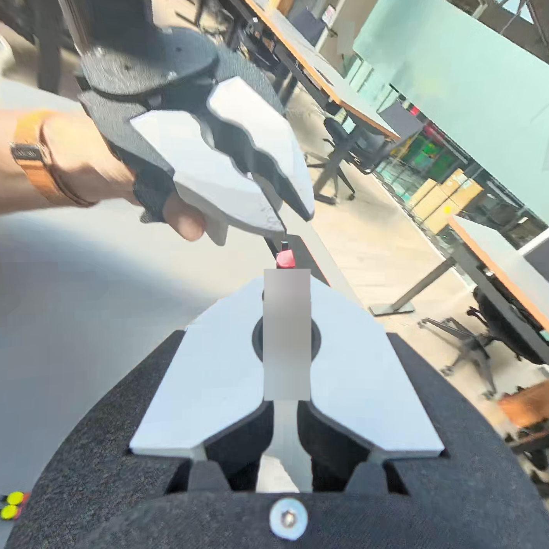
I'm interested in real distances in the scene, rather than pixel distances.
The straight-line distance between the spot at pixel x=472, y=283 and the spot at pixel x=507, y=136 is 5.2 ft.
The straight-line distance between the spot at pixel x=84, y=166 and the spot at pixel x=243, y=418 is 0.7 ft.
The straight-line distance between the spot at pixel x=523, y=44 and the spot at pixel x=47, y=165 is 15.1 ft.
Of the pair the spot at pixel x=47, y=165 and the spot at pixel x=507, y=136, the one farther out is the spot at pixel x=507, y=136.
The spot at pixel x=243, y=418 is at a depth of 0.2 ft.
Between the spot at pixel x=84, y=166 and the spot at pixel x=523, y=44, the one that comes first in depth is the spot at pixel x=84, y=166.
The range from the camera to the spot at pixel x=472, y=283 is 11.8 ft.
